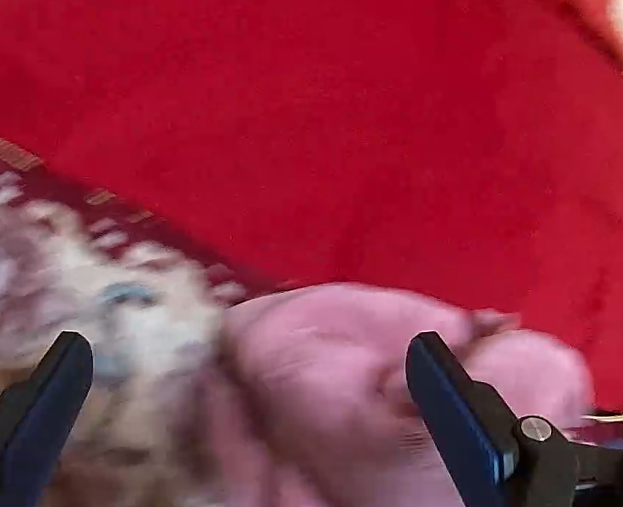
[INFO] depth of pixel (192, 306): 33 cm
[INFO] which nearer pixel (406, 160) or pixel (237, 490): pixel (237, 490)
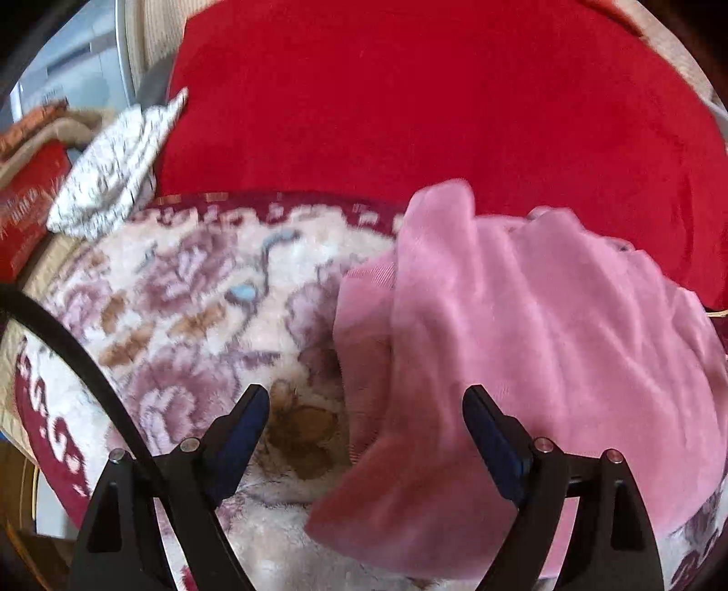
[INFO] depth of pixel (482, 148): 29 cm
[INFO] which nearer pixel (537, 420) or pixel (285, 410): pixel (537, 420)
